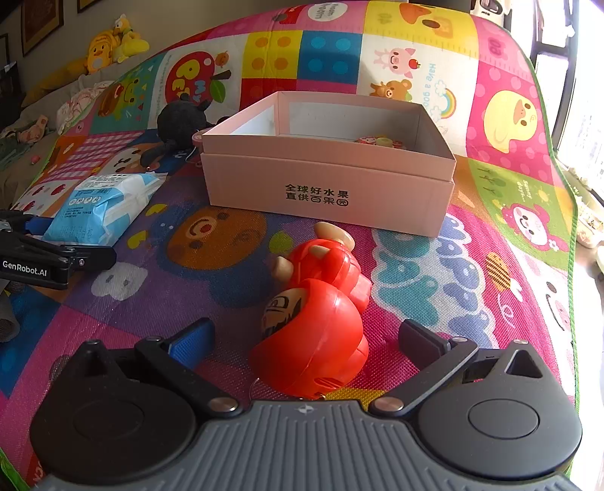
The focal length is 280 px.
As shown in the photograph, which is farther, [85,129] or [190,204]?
[85,129]

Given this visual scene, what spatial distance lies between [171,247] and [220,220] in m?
0.05

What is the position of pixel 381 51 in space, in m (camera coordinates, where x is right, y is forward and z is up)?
(0.122, 0.356, 0.329)

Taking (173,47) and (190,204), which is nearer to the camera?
(190,204)

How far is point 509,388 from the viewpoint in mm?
52

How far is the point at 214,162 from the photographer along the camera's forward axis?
213 millimetres

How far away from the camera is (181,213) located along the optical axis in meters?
0.24

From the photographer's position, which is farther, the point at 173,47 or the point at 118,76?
the point at 118,76

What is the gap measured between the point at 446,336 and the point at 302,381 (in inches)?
3.98

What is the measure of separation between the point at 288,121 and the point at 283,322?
342 mm

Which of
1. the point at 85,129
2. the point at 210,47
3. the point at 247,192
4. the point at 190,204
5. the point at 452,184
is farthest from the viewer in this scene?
the point at 85,129

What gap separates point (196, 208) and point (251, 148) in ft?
0.28

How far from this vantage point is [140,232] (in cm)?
22.2

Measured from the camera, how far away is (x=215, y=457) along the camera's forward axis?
0.04 meters

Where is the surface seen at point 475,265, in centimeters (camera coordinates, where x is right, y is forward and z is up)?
(13.4, 19.3, -0.8)

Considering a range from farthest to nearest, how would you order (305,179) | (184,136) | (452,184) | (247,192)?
(184,136)
(247,192)
(305,179)
(452,184)

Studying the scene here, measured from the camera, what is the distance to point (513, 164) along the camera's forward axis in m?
0.38

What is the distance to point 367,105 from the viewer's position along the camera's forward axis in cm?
32.5

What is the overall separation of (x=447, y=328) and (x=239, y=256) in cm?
14.9

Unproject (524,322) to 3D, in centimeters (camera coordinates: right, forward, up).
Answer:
(16.0, 15.6, -5.0)

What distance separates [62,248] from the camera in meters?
0.14

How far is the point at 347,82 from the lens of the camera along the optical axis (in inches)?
15.53

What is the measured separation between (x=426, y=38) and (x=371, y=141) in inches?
9.95
